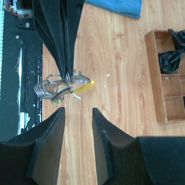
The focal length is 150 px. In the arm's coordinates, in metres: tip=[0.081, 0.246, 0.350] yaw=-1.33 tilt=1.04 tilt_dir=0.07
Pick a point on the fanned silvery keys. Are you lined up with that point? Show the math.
Fanned silvery keys: at (46, 90)
Going straight down, the gripper lands at: (52, 112)
Gap right in the image ≈ -0.029 m
Gap up in the image ≈ 0.031 m
Image right, in the arm's axes = (cos(yaw), sin(yaw)) = (cos(-1.33), sin(-1.33)) = (0.238, -0.971)
Image up, in the arm's axes = (-sin(yaw), cos(yaw)) = (0.971, 0.238)
Move = gap right × image right + gap up × image up = -0.029 × (0.238, -0.971) + 0.031 × (0.971, 0.238) = (0.023, 0.036) m
New position = tip + move = (0.081, 0.246) + (0.023, 0.036) = (0.104, 0.282) m
Length of the move = √(0.023² + 0.036²) = 0.043 m
Lined up (within 0.02 m)? 0.043 ≥ 0.02, so no
